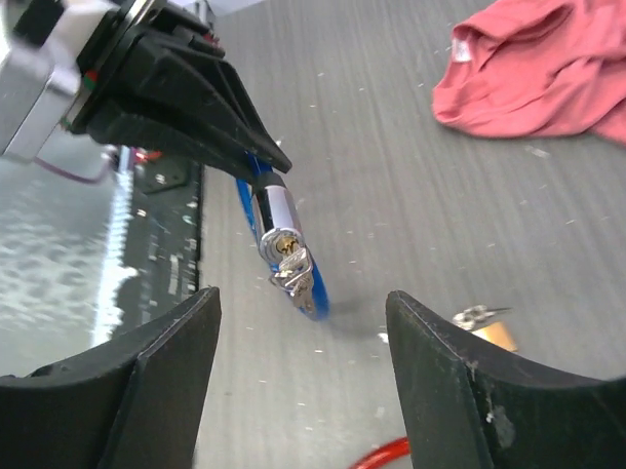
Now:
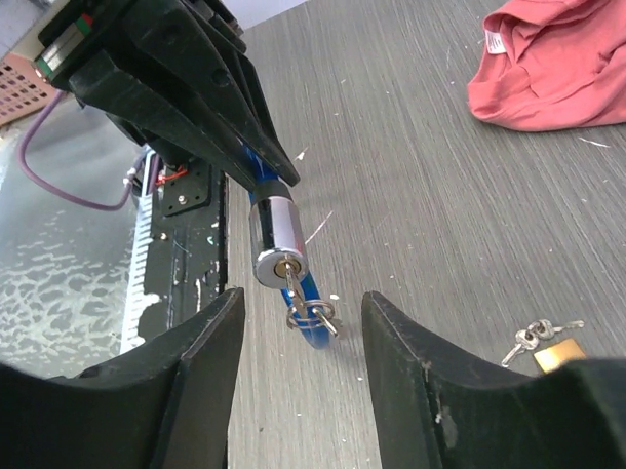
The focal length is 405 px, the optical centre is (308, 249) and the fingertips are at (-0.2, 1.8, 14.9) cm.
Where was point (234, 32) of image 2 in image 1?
[212, 43]
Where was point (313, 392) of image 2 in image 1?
[276, 362]
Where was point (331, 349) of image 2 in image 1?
[295, 324]
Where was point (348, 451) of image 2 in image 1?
[305, 413]
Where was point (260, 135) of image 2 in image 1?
[250, 137]
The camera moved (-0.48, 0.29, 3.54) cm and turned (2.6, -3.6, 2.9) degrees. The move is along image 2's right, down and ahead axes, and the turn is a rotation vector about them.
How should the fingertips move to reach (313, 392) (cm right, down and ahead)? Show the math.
In image 1: (276, 362)
Lens distortion: small
Corrected for the turn = (276, 362) rotated by (-2.6, 3.6, -2.9) degrees = (308, 383)
Shift in y = 383 − 392 = -9 px, too small to triangulate
Depth ≈ 34.8 cm
Right of the camera = (x − centre x) × depth / focal length = (313 − 308) × 34.8 / 405 = 0.4 cm
Down from the camera = (y − centre y) × depth / focal length = (392 − 249) × 34.8 / 405 = 12.3 cm
From the fingertips = (right, down, depth) − fingertips = (0.4, 12.3, 34.8) − (-0.2, 1.8, 14.9) = (0.6, 10.5, 19.9) cm
Would closing now pinch that exact spot? no
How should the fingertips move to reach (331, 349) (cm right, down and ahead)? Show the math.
In image 1: (295, 324)
Lens distortion: small
Corrected for the turn = (295, 324) rotated by (-2.6, 3.6, -2.9) degrees = (325, 343)
Shift in x = 325 − 331 = -6 px, too small to triangulate
Depth ≈ 35.9 cm
Right of the camera = (x − centre x) × depth / focal length = (331 − 308) × 35.9 / 405 = 2.0 cm
Down from the camera = (y − centre y) × depth / focal length = (349 − 249) × 35.9 / 405 = 8.9 cm
From the fingertips = (right, down, depth) − fingertips = (2.0, 8.9, 35.9) − (-0.2, 1.8, 14.9) = (2.2, 7.1, 21.0) cm
Would closing now pinch that exact spot? no
